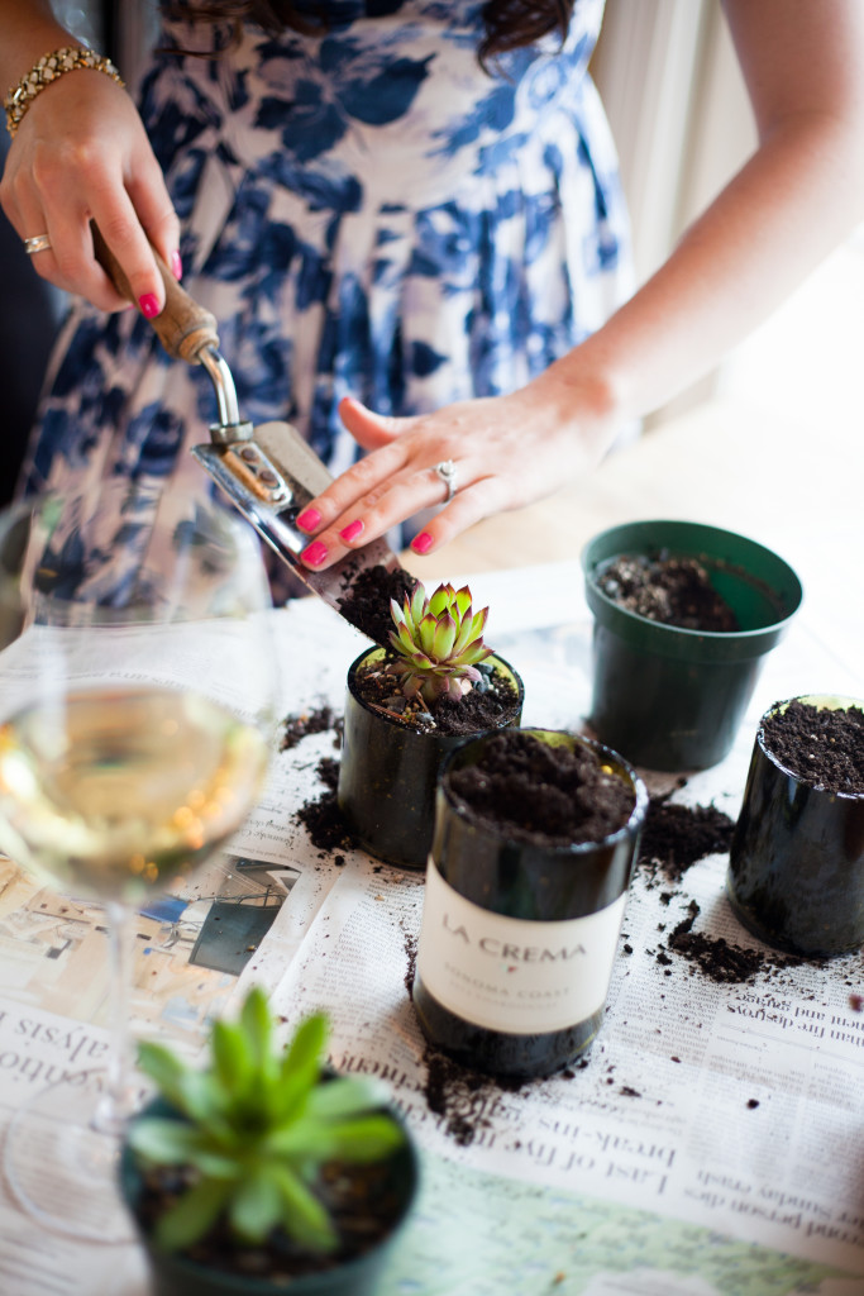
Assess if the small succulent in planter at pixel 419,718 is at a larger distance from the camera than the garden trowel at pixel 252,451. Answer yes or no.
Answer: no
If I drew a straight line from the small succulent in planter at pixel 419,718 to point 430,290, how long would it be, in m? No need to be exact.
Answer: 0.42 m
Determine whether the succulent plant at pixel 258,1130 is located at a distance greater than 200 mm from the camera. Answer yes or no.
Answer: yes
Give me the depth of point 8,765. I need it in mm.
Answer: 497 mm
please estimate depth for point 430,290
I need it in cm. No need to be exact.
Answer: 97 cm
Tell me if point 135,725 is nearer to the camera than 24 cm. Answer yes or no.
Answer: no
